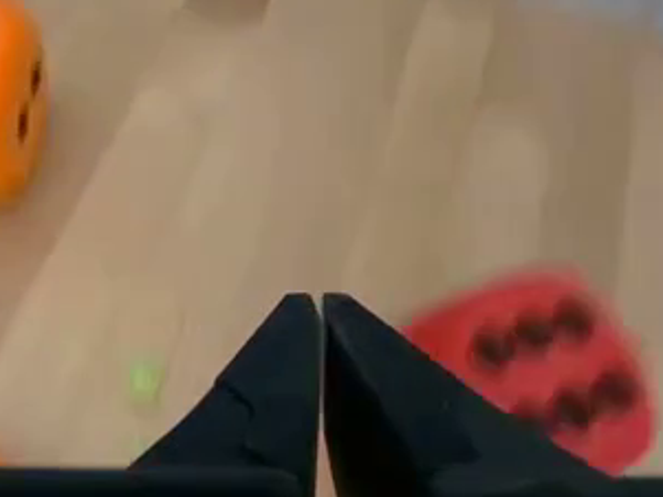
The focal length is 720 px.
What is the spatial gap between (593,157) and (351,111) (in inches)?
5.79

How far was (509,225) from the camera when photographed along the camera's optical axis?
1.325 feet

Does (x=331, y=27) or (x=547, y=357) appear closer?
(x=547, y=357)

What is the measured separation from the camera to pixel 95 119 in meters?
0.372

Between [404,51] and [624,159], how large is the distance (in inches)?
5.73

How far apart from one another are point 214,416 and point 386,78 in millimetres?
385

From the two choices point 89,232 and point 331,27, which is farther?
point 331,27

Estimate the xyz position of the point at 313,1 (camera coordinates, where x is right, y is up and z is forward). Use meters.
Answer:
(-0.012, 0.158, 0.447)

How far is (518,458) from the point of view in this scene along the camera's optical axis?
0.211 ft

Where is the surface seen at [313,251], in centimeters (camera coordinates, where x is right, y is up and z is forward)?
(-1.1, -0.1, 36.8)

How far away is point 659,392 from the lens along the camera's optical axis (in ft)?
1.245

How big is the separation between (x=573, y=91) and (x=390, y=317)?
0.206 metres

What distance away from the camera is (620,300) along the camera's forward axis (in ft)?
1.309

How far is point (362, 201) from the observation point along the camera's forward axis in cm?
38.9

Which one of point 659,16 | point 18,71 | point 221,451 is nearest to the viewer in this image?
point 221,451

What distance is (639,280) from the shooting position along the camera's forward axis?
408 mm

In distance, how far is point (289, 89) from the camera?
0.412 meters

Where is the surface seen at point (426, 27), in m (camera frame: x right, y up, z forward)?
(0.059, 0.142, 0.458)

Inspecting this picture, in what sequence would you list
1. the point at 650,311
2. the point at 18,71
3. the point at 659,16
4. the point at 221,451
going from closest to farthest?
the point at 221,451 < the point at 18,71 < the point at 650,311 < the point at 659,16

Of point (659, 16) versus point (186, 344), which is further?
point (659, 16)

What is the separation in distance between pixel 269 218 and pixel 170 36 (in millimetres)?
133

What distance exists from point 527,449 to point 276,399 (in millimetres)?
24

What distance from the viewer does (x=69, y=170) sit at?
355 millimetres
